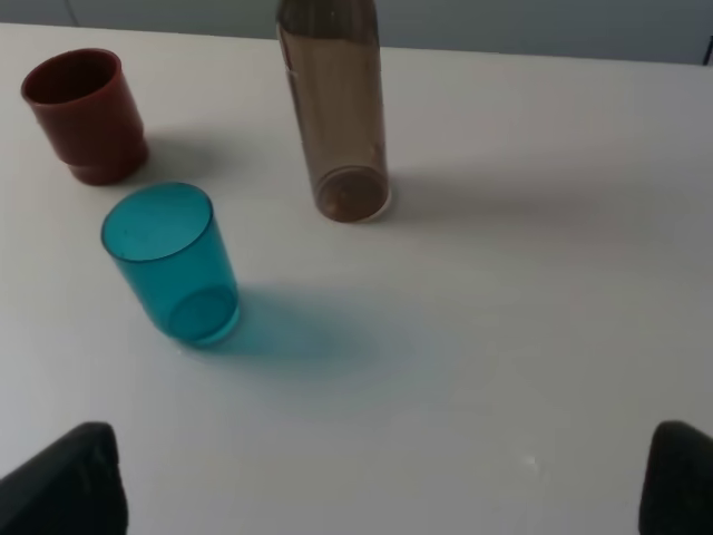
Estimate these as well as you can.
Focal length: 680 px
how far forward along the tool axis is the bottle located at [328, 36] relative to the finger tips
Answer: About 341 millimeters along the axis.
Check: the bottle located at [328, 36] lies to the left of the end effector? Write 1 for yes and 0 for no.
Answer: 1
